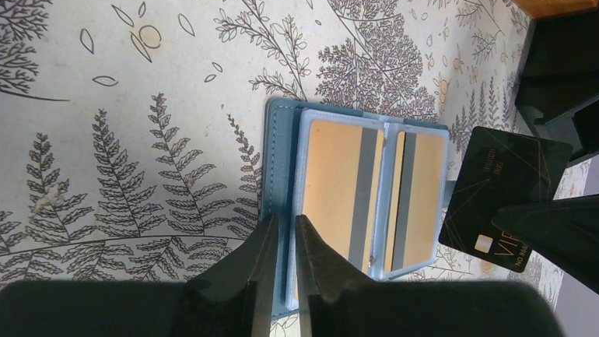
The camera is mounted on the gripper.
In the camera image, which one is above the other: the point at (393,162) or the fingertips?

The point at (393,162)

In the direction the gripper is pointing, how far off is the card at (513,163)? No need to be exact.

6 cm

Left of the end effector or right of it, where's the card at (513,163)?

Right

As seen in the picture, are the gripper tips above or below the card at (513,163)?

Below

